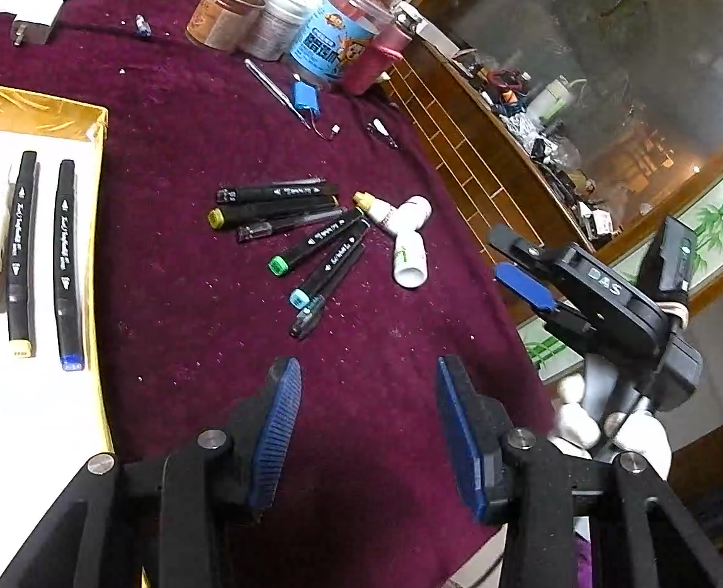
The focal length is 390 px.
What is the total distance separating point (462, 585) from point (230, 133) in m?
0.46

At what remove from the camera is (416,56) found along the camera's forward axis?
4.122 ft

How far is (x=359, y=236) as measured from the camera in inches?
14.83

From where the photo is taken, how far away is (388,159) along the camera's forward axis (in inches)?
21.96

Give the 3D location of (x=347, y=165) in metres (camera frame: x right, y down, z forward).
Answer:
(-0.018, -0.161, 0.467)

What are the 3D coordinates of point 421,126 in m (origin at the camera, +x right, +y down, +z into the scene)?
(0.204, -0.563, 1.217)

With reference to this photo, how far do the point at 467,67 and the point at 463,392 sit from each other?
1.49 m

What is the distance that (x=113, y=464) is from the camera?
2.64 inches

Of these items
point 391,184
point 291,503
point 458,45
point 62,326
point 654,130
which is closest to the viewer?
point 62,326

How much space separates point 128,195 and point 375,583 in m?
0.32

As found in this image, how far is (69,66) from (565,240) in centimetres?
112.4

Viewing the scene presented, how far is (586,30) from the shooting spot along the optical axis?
37.89 inches

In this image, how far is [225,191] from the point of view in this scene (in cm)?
28.8

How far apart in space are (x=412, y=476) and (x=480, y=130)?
3.550 feet

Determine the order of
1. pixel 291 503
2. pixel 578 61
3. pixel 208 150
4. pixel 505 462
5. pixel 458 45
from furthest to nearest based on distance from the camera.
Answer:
pixel 458 45 > pixel 578 61 > pixel 208 150 > pixel 291 503 > pixel 505 462

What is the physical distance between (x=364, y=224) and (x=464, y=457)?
33.3cm

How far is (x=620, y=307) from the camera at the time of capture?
182 millimetres

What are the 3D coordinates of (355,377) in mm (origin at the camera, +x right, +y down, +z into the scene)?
(-5, 65, 299)

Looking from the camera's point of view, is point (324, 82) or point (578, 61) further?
point (578, 61)

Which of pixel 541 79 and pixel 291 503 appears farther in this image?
pixel 541 79

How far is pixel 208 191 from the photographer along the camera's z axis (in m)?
0.30

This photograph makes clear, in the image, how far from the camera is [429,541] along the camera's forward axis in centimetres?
25.1

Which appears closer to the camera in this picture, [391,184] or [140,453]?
[140,453]
